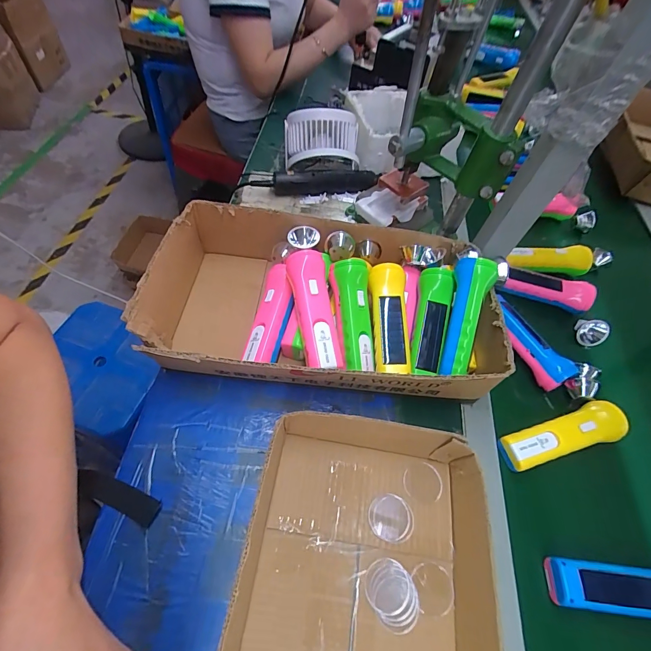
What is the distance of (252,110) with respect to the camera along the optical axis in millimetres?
922

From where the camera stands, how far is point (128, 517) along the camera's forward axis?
0.366 metres

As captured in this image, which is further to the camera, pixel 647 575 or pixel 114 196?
pixel 114 196

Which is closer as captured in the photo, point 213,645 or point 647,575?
point 213,645

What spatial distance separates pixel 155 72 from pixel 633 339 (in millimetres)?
1691

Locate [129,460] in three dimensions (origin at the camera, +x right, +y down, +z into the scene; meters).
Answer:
(-0.219, 0.150, 0.395)

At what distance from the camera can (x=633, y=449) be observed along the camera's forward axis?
748mm

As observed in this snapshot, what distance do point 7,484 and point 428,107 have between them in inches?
23.09

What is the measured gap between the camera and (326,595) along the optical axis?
34.4 centimetres

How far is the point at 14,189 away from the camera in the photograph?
1.582 metres

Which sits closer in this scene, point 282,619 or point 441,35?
point 282,619

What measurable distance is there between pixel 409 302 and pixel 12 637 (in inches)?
19.11

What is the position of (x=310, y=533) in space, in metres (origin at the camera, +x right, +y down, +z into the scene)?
(-0.016, 0.216, 0.367)

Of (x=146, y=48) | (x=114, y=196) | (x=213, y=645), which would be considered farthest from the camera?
(x=114, y=196)

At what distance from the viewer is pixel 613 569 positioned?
1.200 ft

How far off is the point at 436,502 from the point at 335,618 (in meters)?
0.151

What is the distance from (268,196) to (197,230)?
18.7cm

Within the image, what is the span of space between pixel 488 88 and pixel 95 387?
128.9 cm

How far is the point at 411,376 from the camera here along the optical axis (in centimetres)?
38.6

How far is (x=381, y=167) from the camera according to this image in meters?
0.684

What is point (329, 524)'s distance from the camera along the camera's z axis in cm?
37.4

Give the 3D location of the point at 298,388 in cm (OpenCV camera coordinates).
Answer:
(-3.5, 8.2, 45.8)

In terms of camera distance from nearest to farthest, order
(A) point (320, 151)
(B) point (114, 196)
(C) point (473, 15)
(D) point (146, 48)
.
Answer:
(C) point (473, 15)
(A) point (320, 151)
(D) point (146, 48)
(B) point (114, 196)
